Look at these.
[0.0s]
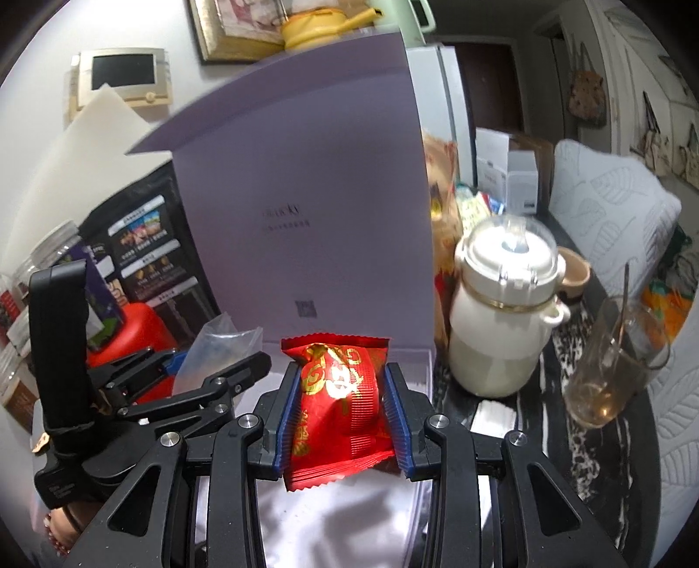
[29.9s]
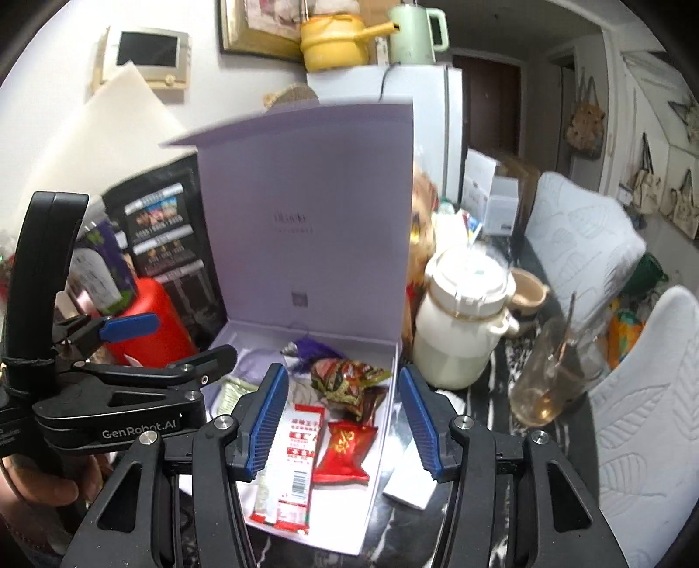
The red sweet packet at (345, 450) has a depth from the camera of 22.2 cm.
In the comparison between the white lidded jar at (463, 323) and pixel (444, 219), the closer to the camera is the white lidded jar at (463, 323).
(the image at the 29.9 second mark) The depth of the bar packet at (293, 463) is 22.3 cm.
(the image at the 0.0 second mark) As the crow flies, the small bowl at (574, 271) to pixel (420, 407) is 31.3 cm.
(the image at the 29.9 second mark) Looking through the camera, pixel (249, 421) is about 7.8 cm away.
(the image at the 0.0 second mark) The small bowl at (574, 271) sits 24.2 cm from the camera.
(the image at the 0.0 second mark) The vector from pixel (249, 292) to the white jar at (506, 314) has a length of 22.6 cm.
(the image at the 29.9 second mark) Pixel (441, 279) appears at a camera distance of 23.9 cm.
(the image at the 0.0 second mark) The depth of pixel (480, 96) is 233.3 cm.
